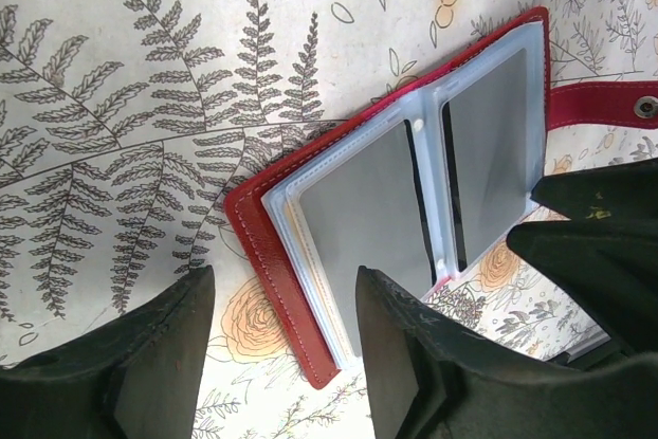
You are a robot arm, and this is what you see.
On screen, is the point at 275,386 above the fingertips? No.
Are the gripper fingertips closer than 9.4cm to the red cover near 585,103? No.
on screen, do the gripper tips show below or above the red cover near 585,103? Below.
